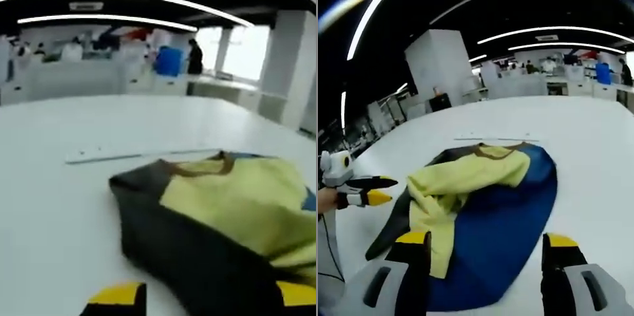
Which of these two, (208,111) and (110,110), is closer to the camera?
(110,110)

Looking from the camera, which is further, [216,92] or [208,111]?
[216,92]

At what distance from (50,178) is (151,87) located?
210.7cm

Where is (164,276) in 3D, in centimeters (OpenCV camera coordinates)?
(0.2, 9.2, 15.9)

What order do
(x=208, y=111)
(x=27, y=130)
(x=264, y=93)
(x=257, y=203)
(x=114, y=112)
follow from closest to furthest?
(x=257, y=203) → (x=27, y=130) → (x=114, y=112) → (x=208, y=111) → (x=264, y=93)

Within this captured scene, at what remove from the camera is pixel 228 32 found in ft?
17.237

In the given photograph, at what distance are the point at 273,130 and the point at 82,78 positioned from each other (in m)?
0.777

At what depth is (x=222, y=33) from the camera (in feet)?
17.745

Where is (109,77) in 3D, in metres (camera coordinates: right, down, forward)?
(-0.225, -0.354, 0.935)

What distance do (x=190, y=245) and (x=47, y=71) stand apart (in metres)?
0.946

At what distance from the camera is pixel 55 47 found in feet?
17.046

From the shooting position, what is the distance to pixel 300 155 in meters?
0.474

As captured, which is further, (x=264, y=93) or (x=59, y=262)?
(x=264, y=93)

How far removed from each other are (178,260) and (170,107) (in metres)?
0.654

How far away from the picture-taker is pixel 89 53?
532.5 cm

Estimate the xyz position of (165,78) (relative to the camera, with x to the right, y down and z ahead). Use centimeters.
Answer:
(4.8, -84.3, 229.4)

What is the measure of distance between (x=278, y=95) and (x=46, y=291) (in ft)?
13.352

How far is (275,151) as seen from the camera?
0.468 metres

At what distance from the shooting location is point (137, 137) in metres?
0.452

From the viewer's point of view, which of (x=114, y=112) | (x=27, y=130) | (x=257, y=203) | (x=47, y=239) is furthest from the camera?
(x=114, y=112)

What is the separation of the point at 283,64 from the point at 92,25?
4978 millimetres

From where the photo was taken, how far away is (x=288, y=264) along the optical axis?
0.444ft

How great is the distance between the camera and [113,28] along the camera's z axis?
552.4cm
